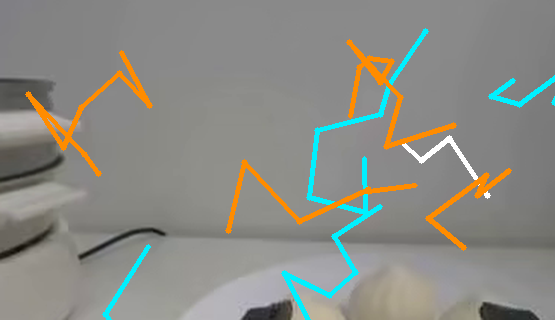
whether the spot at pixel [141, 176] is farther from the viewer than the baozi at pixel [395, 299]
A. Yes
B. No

A. Yes

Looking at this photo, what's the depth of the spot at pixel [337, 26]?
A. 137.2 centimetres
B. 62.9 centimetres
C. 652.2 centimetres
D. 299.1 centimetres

B. 62.9 centimetres

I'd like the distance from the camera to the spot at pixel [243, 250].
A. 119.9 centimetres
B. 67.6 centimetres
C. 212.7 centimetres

B. 67.6 centimetres

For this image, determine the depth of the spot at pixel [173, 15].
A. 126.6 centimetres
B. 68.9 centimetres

B. 68.9 centimetres

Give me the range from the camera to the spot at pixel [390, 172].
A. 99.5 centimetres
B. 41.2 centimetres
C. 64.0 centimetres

C. 64.0 centimetres

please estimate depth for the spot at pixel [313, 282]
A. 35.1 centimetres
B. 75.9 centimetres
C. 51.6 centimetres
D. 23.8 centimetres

C. 51.6 centimetres

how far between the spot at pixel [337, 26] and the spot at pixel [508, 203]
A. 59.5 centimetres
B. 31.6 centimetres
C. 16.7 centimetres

B. 31.6 centimetres

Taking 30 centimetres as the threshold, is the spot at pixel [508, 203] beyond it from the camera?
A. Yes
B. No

A. Yes

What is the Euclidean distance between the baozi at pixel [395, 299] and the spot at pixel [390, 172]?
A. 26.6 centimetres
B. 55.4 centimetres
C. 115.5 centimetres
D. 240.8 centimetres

A. 26.6 centimetres

